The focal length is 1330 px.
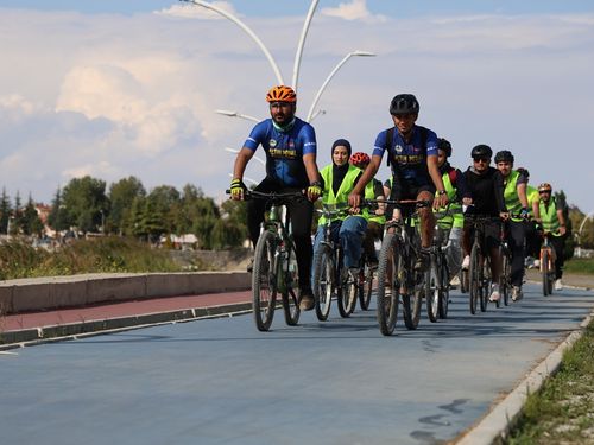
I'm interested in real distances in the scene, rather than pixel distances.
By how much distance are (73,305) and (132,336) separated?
5.01 meters

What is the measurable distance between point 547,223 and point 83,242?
9410mm

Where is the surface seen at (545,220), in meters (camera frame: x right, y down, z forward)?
(4.36, -0.04, 23.28)

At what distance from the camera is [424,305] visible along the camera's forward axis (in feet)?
58.0

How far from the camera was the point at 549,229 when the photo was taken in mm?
23326

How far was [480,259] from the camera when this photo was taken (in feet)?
55.5

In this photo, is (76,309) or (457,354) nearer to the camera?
(457,354)

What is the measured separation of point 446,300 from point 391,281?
313cm

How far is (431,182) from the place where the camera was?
1293 centimetres

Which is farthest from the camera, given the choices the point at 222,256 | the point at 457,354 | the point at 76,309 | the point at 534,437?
the point at 222,256

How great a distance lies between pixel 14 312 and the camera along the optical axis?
14907 millimetres

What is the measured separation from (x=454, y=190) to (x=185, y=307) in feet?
12.6

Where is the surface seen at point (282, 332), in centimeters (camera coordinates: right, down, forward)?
(-14, 101, 1207)

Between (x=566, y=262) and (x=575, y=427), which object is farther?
(x=566, y=262)

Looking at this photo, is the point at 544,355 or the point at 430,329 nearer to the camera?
the point at 544,355

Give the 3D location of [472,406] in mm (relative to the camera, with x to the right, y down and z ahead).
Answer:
(956, 1004, 7240)

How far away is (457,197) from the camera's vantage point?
55.8 ft

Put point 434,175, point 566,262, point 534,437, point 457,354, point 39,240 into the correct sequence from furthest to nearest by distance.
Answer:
1. point 566,262
2. point 39,240
3. point 434,175
4. point 457,354
5. point 534,437

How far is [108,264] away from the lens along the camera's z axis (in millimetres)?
24997

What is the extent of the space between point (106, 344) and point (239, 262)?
38512mm

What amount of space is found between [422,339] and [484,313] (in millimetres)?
5072

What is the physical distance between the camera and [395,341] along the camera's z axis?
11.4 m

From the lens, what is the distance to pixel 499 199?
17.0 metres
